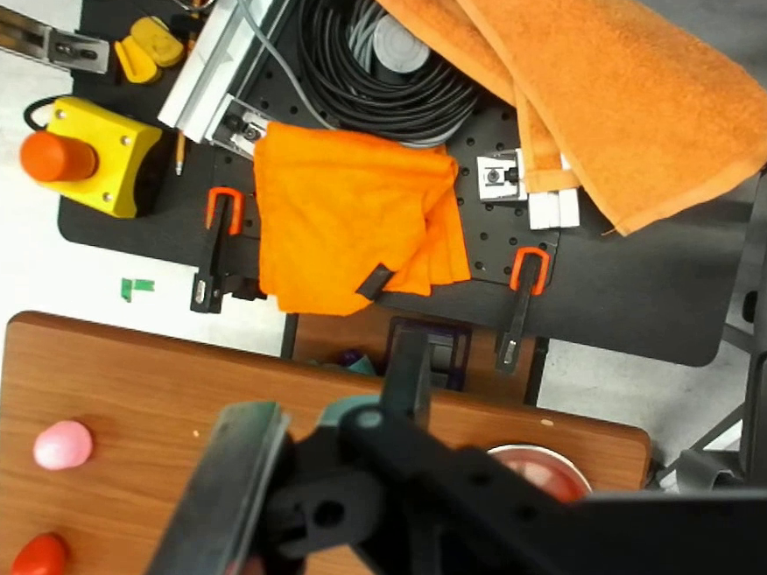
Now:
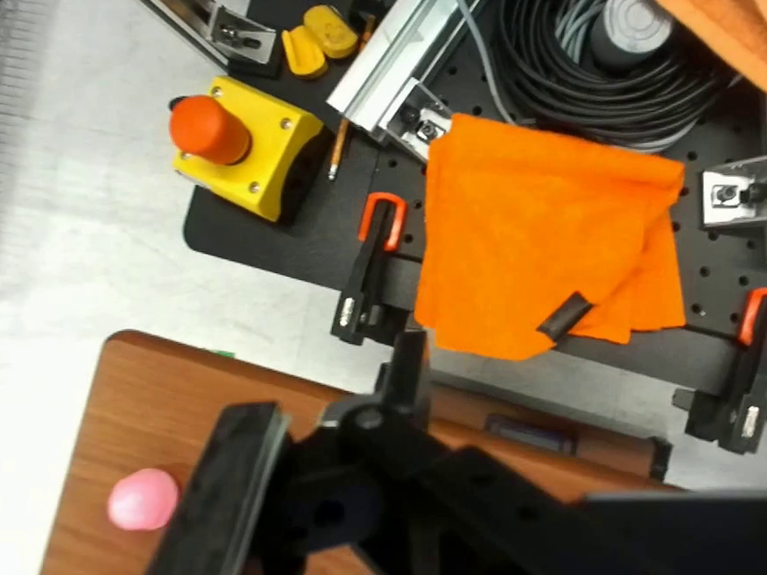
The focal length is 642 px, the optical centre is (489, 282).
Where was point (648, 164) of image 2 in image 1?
[424, 160]
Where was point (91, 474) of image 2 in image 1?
[16, 429]
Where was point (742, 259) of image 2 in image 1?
[512, 224]
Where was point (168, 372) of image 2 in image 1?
[66, 344]
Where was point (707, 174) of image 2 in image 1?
[479, 159]
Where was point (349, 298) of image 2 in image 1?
[201, 281]
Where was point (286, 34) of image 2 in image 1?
[119, 45]
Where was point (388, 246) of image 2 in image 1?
[231, 231]
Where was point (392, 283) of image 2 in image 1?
[241, 258]
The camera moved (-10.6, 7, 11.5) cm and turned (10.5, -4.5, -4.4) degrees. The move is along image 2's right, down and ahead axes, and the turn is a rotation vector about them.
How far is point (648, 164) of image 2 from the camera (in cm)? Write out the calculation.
Match in image 1: (424, 160)
Lens distortion: small
Corrected for the turn = (424, 160) rotated by (-10.5, 4.5, 4.4) degrees = (480, 277)
Disparity in x = 480 - 648 = -168 px
Pixels from centre = 480 - 489 = -9 px
Depth = (focal length * move right - pixels from centre * move ahead) / disparity = (642 * (-10.6) - (-9) * 11.5) / (-168) = (-6805.2 - (-103.5)) / (-168) = -6701.7 / (-168) = 39.9 cm
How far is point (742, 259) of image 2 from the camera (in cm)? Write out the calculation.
Match in image 1: (512, 224)
Lens distortion: small
Corrected for the turn = (512, 224) rotated by (-10.5, 4.5, 4.4) degrees = (563, 346)
Disparity in x = 563 - 742 = -179 px
Pixels from centre = 563 - 489 = 74 px
Depth = (focal length * move right - pixels from centre * move ahead) / disparity = (642 * (-10.6) - 74 * 11.5) / (-179) = (-6805.2 - 851) / (-179) = -7656.2 / (-179) = 42.8 cm
